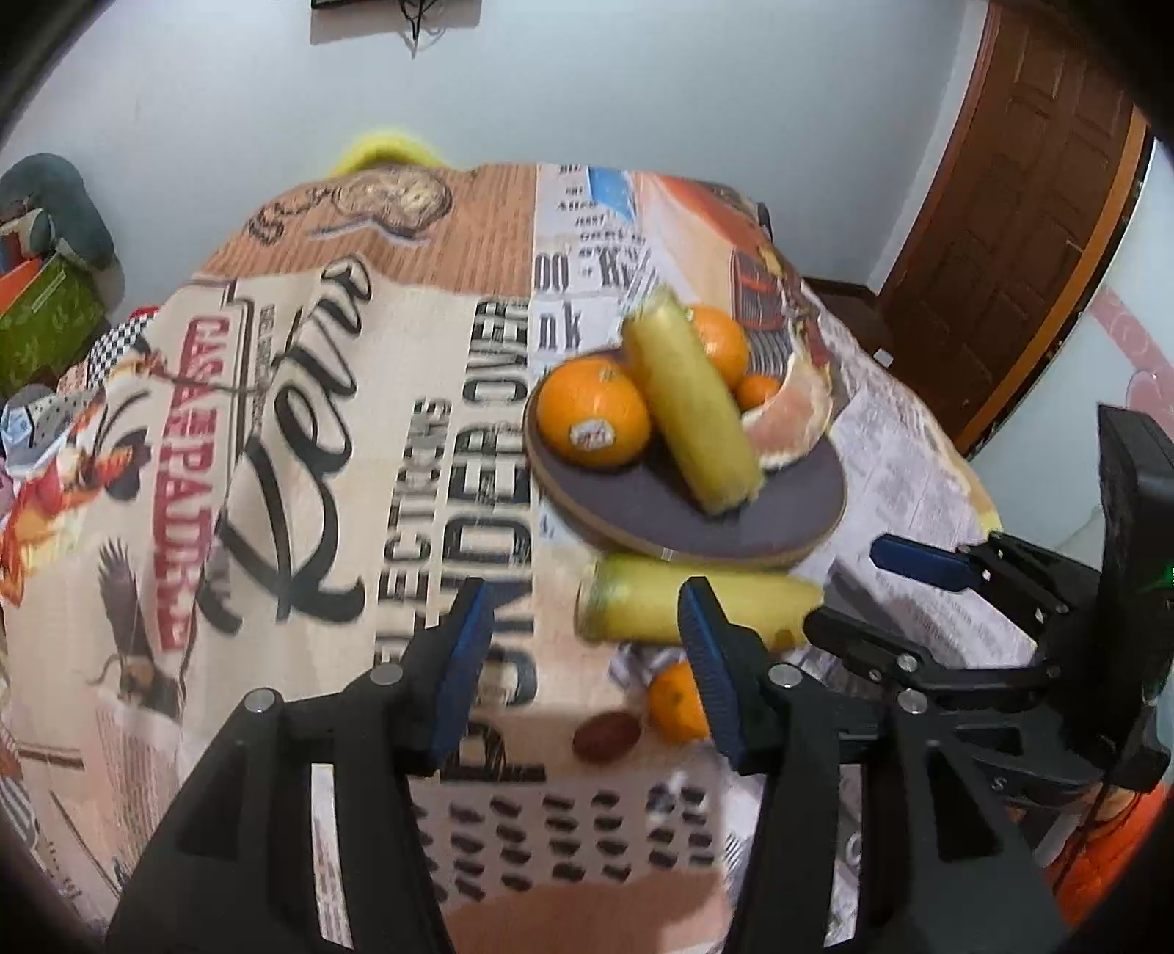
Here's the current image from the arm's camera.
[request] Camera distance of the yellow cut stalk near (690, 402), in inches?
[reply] 8.1 in.
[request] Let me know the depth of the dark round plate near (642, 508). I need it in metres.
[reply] 0.228 m.
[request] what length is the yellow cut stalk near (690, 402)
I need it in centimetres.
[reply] 10.6 cm.
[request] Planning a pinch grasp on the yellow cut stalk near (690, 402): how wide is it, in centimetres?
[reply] 3.8 cm.
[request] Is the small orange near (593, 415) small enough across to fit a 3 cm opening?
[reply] No.
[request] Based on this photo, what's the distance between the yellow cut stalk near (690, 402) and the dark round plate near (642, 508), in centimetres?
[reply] 5.9 cm.
